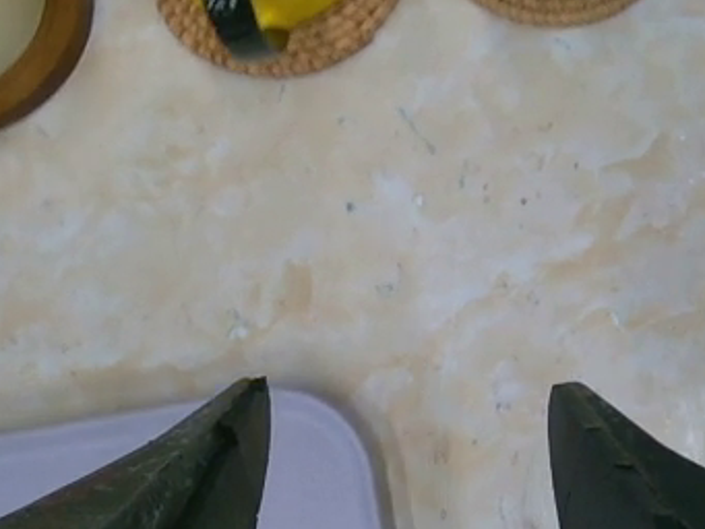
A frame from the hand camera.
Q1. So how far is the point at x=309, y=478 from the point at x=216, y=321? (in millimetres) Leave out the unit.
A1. 69

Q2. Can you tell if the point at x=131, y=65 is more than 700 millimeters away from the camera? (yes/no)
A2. no

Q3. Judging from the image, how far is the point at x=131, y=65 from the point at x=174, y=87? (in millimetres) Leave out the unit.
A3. 22

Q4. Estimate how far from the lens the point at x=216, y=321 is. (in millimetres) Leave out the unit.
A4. 310

